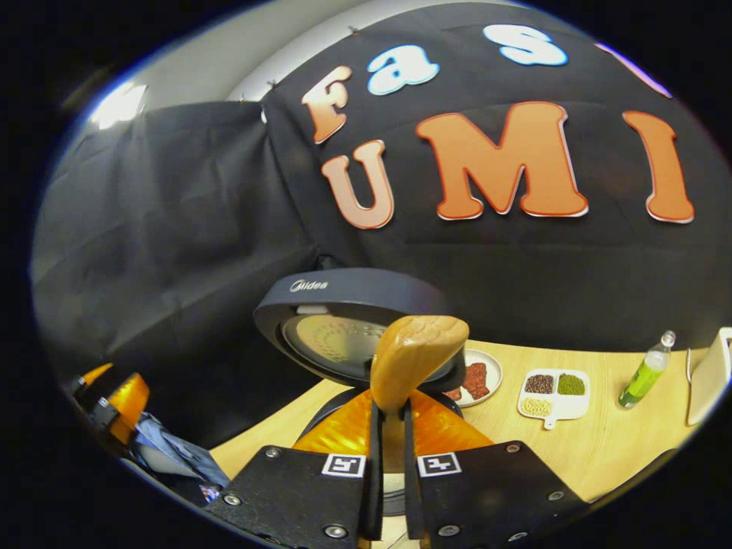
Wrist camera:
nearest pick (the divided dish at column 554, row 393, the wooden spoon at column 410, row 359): The wooden spoon
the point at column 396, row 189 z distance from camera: 646 mm
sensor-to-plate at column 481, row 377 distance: 449 mm
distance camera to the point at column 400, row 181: 626 mm
